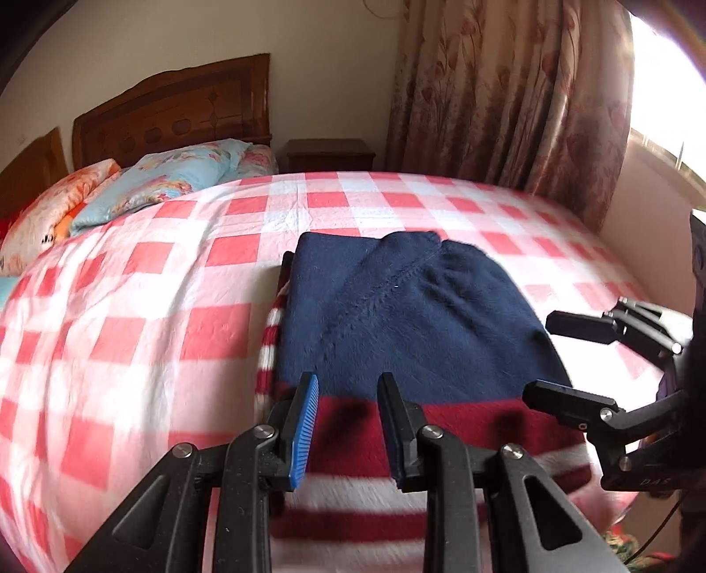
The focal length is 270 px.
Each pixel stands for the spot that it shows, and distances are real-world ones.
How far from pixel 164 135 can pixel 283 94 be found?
76.1 centimetres

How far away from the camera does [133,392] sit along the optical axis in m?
0.152

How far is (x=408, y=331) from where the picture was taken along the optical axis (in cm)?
16.0

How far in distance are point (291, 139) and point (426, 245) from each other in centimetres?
163.8

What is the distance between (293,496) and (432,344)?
112mm

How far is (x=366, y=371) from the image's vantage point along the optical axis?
0.139 meters

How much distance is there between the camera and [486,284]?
18.8cm

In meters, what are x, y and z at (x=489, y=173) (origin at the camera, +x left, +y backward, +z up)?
(-0.448, -0.696, 0.426)

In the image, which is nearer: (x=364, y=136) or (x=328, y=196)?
(x=328, y=196)

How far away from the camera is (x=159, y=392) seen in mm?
156

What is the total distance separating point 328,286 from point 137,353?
172 mm

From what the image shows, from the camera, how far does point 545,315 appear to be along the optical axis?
231 mm

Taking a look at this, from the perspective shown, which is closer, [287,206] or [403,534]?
[403,534]

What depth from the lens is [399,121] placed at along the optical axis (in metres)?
1.247

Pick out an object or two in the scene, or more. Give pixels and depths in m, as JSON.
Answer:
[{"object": "checked bed", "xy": [133, 287], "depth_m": 0.219}, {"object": "sweater", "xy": [396, 318], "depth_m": 0.168}, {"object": "headboard", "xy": [177, 110], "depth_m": 1.033}]

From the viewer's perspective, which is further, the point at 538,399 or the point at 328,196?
the point at 328,196

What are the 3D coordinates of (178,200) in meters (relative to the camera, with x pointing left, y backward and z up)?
(0.258, -0.334, 0.164)

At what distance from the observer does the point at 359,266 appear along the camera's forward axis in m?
0.204
